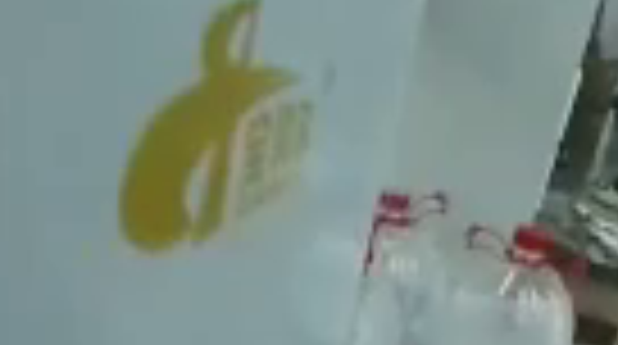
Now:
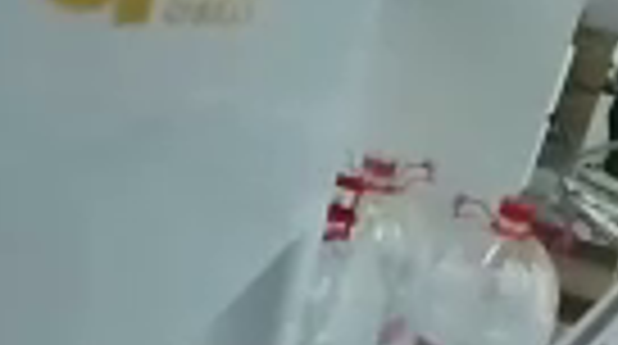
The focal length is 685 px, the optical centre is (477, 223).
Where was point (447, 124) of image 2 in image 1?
[456, 155]
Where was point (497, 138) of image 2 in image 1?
[508, 171]
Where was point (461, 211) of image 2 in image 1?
[474, 241]
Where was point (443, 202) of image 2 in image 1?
[456, 232]
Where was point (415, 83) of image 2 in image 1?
[426, 116]
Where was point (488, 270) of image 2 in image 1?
[504, 298]
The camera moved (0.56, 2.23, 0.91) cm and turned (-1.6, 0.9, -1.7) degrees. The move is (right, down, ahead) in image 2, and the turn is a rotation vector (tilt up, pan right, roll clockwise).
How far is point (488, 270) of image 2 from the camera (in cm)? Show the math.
Same point in image 1: (504, 298)
Lens distortion: small
Without the rotation = (504, 298) rotated by (1.6, -0.9, 1.7) degrees = (491, 279)
Disparity in y = 279 − 270 = 9 px, too small to triangulate
Depth by eye ≈ 124.0 cm
